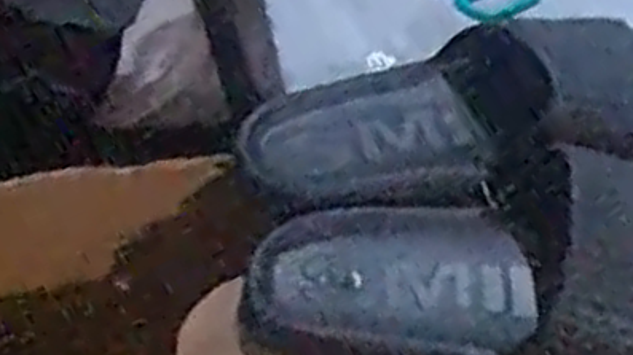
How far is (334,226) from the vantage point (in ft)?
1.983

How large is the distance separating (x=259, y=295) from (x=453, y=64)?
0.595ft

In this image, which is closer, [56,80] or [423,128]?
[423,128]

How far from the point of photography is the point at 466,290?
1.935 ft

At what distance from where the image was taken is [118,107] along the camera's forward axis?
975 millimetres

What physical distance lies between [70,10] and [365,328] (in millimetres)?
457

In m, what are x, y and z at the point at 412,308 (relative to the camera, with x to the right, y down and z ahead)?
(0.047, 0.064, 0.582)

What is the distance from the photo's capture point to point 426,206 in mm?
620

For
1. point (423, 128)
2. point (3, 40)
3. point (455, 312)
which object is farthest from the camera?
point (3, 40)

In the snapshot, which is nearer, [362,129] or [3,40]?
[362,129]

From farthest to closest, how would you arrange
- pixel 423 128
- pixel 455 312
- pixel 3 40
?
pixel 3 40
pixel 423 128
pixel 455 312

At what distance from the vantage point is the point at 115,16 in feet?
3.063

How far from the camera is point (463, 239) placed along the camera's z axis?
1.982 ft

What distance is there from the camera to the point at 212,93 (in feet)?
3.196

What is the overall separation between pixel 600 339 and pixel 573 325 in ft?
0.046

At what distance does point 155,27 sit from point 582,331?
507 millimetres

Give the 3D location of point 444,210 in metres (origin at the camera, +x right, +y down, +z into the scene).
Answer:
(0.067, 0.017, 0.616)

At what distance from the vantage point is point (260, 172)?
2.213ft

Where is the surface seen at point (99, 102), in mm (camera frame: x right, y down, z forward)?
(-179, -62, 971)

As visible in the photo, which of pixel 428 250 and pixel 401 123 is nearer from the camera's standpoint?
pixel 428 250

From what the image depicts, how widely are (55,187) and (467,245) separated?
263 mm

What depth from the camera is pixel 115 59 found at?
3.139ft

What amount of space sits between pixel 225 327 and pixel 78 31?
43.3 centimetres
